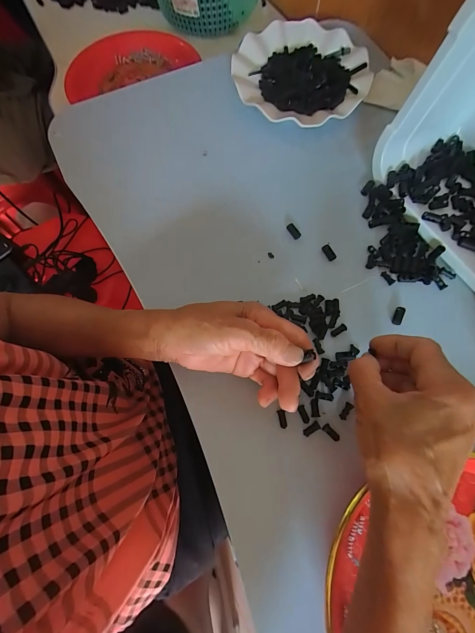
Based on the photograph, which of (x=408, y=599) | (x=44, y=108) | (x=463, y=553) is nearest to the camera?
(x=408, y=599)

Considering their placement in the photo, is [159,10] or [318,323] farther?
[159,10]

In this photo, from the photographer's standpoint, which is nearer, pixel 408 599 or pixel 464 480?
pixel 408 599

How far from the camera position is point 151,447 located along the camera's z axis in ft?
1.14

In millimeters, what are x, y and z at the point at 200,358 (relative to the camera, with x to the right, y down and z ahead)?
(-31, 37, 242)

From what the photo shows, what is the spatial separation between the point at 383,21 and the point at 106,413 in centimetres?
65.6

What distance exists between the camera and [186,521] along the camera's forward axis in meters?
0.36

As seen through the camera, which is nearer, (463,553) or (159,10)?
(463,553)

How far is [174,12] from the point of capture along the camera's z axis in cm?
54.4

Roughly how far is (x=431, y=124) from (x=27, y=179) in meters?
0.82

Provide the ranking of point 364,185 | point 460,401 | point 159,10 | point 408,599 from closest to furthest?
point 408,599, point 460,401, point 364,185, point 159,10

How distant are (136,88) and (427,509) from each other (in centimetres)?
55.1

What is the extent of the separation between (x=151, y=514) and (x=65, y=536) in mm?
132

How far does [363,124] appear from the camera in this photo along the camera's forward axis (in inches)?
14.50

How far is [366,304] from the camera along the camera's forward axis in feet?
1.00

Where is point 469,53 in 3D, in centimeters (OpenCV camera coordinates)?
(20.1, -22.7, 25.1)

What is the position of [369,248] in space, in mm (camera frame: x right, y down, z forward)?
(149, -76, 325)

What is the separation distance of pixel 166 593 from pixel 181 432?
19.2 cm

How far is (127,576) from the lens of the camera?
0.25 meters

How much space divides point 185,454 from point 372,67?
583mm

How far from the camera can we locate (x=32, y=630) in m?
0.16

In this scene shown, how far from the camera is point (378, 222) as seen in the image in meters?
0.33

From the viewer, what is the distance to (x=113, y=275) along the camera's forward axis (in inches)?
22.77
